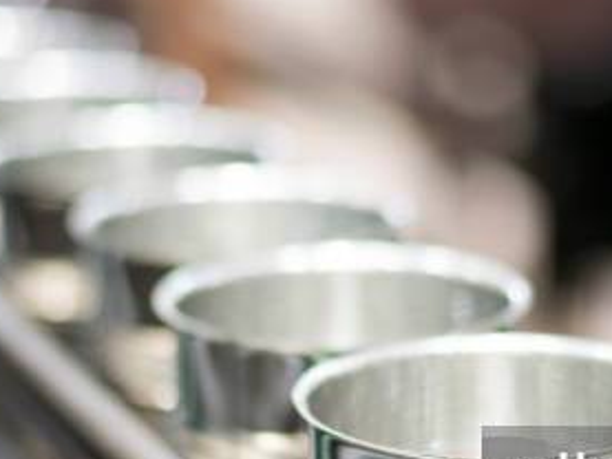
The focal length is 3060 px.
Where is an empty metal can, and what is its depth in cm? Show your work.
Location: (294, 334)
Edge pixels: (184, 431), (471, 254)
Apparent span = √((471 − 184)² + (431 − 254)²) = 337 px
Physical span ≈ 6.4 cm
Distance from the camera = focal length × physical span ÷ apparent span = 3060 × 6.4 ÷ 337 = 58.1 cm
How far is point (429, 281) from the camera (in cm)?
59.4
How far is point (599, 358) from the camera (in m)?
0.527
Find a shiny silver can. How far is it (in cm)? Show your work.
Location: (204, 235)
Edge pixels: (93, 327), (341, 177)
Apparent span = √((341 − 93)² + (327 − 177)²) = 290 px
Physical span ≈ 6.2 cm
Distance from the camera = focal length × physical span ÷ apparent span = 3060 × 6.2 ÷ 290 = 65.4 cm
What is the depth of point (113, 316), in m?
0.616
